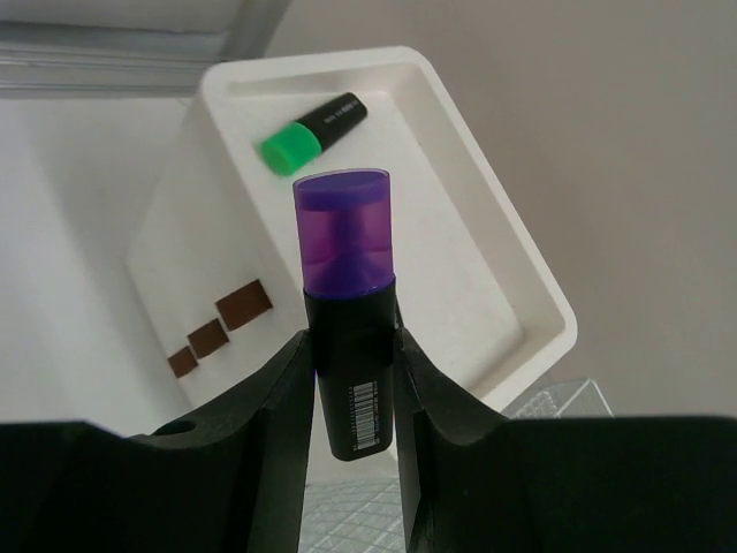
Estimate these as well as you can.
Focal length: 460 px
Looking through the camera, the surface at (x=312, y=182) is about 0.121 metres away.
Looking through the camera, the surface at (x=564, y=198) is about 0.425 metres away.
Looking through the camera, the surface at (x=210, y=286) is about 0.321 metres away.
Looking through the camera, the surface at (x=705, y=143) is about 0.339 metres away.
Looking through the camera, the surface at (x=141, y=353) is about 0.424 metres away.
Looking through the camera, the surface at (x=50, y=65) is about 0.491 metres away.
